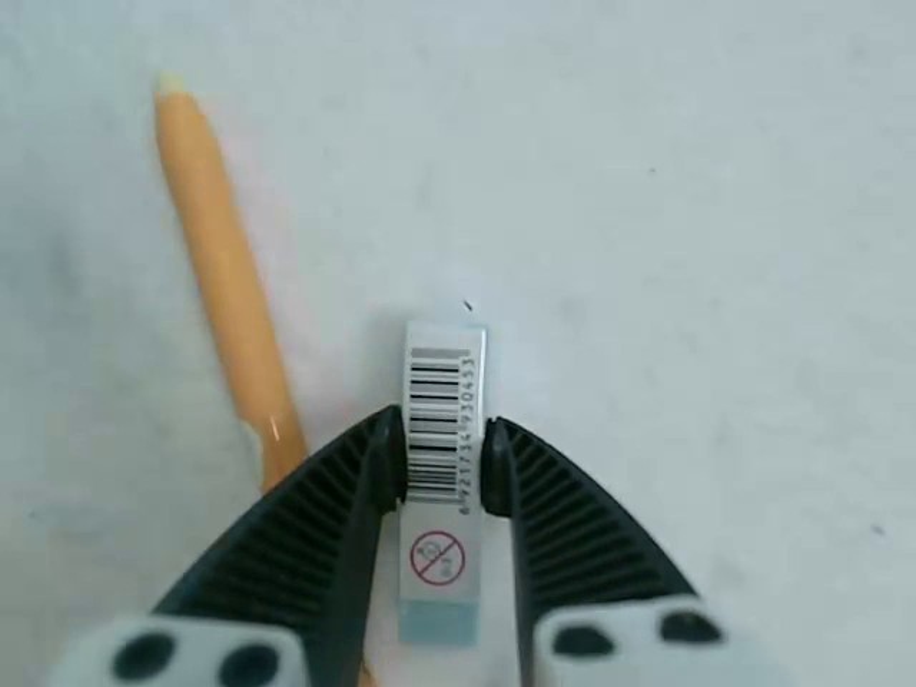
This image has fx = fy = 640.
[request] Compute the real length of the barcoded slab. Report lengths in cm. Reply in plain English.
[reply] Estimated 6.7 cm.
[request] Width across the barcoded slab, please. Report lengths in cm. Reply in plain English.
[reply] Roughly 1.5 cm.
